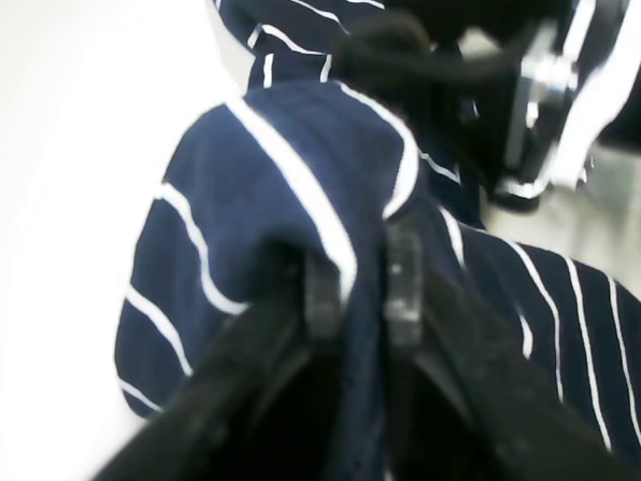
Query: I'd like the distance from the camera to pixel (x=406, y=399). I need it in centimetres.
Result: 8.5 centimetres.
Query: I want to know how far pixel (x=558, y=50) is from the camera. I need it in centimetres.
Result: 22.0 centimetres.
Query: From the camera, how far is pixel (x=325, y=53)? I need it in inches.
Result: 12.2 inches.
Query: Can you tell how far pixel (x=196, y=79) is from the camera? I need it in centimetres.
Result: 28.3 centimetres.
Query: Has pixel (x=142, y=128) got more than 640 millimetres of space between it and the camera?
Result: Nope.
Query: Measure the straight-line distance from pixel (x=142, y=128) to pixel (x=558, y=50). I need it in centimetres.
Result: 17.2 centimetres.
